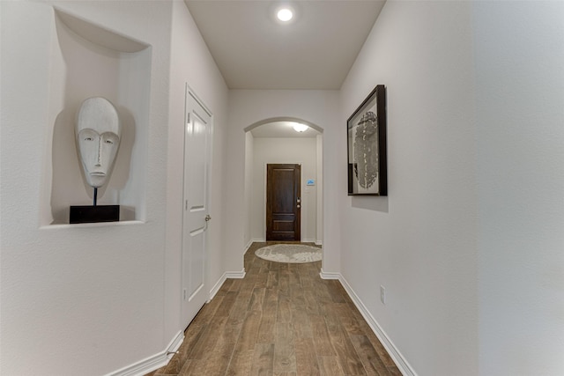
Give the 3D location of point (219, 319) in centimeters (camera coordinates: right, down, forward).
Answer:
(-58, 124, 237)

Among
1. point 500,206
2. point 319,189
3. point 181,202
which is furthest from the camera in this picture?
point 319,189

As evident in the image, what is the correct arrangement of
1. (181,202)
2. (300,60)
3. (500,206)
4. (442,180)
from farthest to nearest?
(300,60)
(181,202)
(442,180)
(500,206)

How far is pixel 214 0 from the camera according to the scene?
6.66ft

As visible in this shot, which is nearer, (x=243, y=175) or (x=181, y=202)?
(x=181, y=202)

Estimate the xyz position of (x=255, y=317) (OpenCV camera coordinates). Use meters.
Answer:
(-0.26, 1.24, 2.41)

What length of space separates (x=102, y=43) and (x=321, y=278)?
344cm

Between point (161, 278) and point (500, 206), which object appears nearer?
point (500, 206)

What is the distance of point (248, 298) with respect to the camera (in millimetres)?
2852

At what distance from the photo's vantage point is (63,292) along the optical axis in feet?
4.44

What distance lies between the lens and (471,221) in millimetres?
1064

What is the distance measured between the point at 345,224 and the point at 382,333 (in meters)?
1.47

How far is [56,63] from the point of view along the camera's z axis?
1449mm

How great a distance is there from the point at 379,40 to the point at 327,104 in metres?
1.53

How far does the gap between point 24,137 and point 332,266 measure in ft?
11.1

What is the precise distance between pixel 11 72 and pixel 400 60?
2.26 meters

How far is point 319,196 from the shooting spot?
6.36 metres

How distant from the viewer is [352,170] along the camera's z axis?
9.47 feet

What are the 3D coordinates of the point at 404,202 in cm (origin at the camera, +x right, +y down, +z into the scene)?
(81, 10, 168)

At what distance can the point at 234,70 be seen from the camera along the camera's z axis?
124 inches

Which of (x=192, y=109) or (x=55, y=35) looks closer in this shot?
(x=55, y=35)

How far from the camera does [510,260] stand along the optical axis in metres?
1.02

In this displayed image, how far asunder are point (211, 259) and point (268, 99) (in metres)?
2.33
